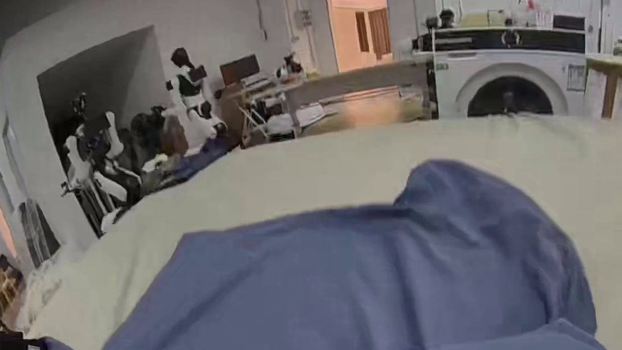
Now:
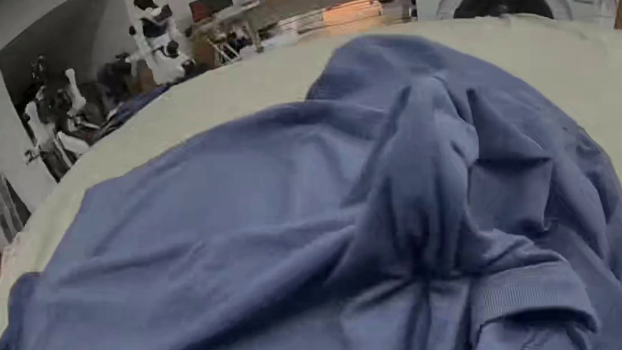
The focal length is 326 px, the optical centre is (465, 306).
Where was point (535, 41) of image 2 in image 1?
[537, 148]
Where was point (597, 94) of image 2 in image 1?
[576, 195]
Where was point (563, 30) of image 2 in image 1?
[559, 133]
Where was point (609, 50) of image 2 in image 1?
[593, 147]
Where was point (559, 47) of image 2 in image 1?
[554, 153]
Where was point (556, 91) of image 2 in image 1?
[550, 197]
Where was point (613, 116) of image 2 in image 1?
[585, 212]
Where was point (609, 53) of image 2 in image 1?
[593, 151]
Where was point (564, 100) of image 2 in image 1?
[554, 204]
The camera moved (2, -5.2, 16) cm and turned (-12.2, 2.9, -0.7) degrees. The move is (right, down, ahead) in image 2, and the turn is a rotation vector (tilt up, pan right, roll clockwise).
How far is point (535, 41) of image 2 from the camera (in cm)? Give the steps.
Match in image 1: (537, 148)
Lens distortion: too large to triangulate
Depth ≈ 37.0 cm
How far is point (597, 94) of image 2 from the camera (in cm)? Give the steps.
Match in image 1: (576, 195)
Lens distortion: too large to triangulate
Depth ≈ 25.6 cm
